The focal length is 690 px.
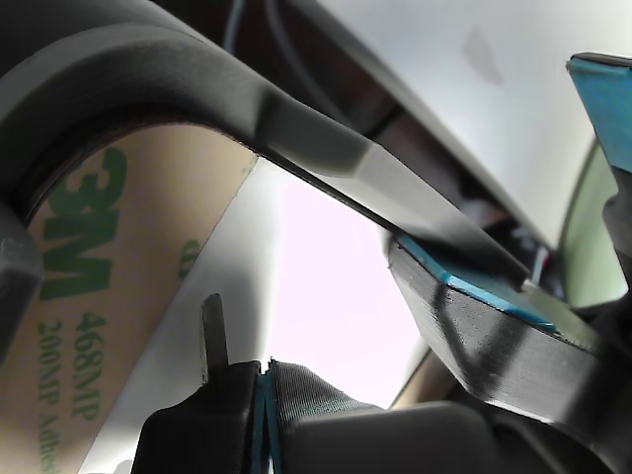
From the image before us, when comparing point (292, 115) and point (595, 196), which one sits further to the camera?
point (595, 196)

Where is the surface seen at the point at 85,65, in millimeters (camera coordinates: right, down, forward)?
(-33, -26, 85)

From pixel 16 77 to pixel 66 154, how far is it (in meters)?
0.014

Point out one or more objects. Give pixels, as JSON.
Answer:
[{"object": "film", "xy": [110, 325]}]

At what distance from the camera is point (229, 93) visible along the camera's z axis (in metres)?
0.106

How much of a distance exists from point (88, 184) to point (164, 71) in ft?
0.069

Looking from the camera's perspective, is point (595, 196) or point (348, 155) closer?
point (348, 155)

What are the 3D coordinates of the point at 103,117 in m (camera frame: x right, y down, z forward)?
(-0.032, -0.019, 0.090)

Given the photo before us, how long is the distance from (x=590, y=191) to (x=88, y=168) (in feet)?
1.773

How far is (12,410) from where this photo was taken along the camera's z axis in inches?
3.74

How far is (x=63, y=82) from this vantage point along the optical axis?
0.273 ft

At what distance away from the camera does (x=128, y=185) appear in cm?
9.2

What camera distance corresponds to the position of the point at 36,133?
8.4cm

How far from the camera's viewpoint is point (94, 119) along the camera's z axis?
0.089 meters

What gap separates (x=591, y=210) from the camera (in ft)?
1.861

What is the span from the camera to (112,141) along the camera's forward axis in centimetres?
8.6

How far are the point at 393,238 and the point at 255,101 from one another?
5.2 cm

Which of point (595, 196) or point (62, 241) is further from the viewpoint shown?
point (595, 196)
